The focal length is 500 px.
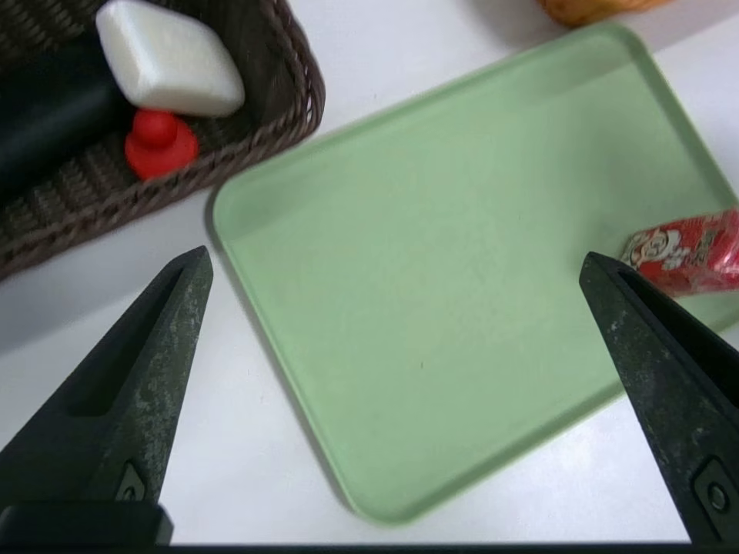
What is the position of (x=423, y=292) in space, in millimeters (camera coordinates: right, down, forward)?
(39, 11, 366)

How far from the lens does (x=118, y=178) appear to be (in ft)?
1.119

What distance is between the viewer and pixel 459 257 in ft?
1.228

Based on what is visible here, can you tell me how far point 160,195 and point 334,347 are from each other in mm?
157

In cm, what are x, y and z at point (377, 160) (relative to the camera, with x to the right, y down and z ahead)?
(0.6, -8.9, 37.9)

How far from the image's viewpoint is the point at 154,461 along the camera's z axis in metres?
0.085

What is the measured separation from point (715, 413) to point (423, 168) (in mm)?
323

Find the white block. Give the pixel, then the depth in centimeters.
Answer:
(168, 61), 29.0 centimeters

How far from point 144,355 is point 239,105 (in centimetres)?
29.8

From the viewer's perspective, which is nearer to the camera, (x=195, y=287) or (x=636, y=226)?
(x=195, y=287)

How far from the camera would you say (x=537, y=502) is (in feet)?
1.154

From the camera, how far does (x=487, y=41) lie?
1.349ft

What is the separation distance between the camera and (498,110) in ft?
1.313

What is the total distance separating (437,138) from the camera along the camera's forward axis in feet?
1.276

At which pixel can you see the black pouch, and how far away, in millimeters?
(10,138), 296 millimeters

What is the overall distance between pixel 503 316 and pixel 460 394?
0.217ft

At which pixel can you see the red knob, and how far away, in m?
(159,144), 0.315 m

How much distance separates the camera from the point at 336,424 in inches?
13.44

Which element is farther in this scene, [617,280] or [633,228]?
[633,228]

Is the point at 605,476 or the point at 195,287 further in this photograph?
the point at 605,476
